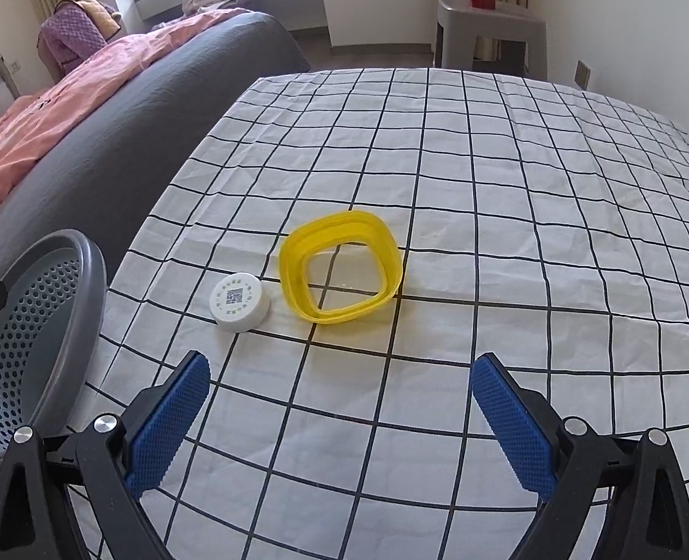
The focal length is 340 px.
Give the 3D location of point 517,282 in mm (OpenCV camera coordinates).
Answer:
(108, 3, 191)

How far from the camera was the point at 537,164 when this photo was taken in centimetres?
25.6

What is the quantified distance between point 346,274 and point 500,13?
856mm

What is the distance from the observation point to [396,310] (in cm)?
19.8

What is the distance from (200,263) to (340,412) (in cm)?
15.2

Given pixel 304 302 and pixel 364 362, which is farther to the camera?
pixel 304 302

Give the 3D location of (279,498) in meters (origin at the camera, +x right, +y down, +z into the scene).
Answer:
(-0.033, 0.113, 0.144)

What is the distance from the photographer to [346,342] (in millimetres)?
191

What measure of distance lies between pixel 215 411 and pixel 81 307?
137 millimetres

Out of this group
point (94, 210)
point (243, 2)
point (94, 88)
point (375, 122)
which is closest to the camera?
point (375, 122)

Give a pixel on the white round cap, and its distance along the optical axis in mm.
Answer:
[241, 301], 202 mm

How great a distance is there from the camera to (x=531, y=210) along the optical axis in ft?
0.742

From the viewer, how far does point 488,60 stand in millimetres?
760

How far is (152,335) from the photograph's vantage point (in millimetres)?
206

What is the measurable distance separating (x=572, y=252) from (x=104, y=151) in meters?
0.625

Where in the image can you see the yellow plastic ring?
(342,273)

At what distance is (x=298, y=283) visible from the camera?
211 mm

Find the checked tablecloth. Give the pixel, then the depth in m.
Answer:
[559,224], 0.215 m

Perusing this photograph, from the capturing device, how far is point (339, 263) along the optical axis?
0.221 m
